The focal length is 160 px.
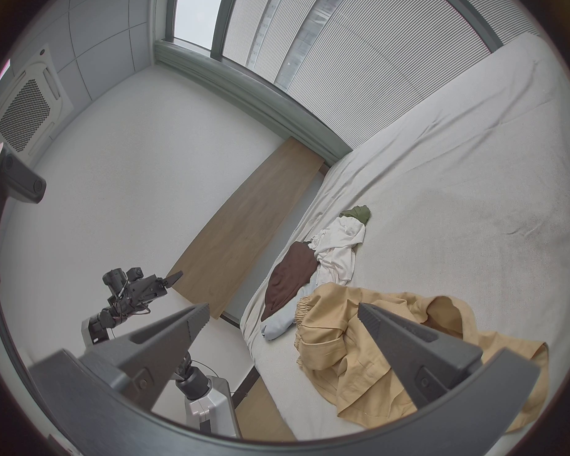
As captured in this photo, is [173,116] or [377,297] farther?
[173,116]

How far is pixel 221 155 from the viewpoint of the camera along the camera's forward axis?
1128mm

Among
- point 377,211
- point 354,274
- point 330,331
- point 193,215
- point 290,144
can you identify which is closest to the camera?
point 330,331

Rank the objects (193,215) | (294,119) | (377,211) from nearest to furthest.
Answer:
(377,211) < (193,215) < (294,119)

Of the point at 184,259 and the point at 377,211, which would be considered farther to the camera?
the point at 184,259

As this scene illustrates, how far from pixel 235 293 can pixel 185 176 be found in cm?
85.8

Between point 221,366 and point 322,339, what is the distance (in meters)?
1.05

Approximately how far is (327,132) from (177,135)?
1.21 metres

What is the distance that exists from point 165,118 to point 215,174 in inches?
29.56

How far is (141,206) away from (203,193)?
439 millimetres

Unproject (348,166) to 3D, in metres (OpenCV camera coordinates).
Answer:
(0.430, -0.413, 0.993)

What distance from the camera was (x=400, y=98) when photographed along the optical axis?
71.2 centimetres

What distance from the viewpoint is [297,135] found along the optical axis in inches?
50.62

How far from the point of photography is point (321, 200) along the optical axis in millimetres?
998

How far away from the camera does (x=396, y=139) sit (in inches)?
24.44

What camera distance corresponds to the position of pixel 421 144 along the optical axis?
0.42 m

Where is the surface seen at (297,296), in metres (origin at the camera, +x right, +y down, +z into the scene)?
(0.039, 0.215, 0.483)

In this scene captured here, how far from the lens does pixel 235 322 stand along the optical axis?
844 millimetres

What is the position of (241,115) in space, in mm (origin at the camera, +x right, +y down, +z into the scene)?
(-405, -1057, 1290)

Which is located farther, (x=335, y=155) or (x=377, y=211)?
(x=335, y=155)

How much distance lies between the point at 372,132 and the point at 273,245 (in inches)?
44.69

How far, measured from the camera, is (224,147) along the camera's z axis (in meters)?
1.15

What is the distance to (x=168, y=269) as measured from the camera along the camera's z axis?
83.1 centimetres
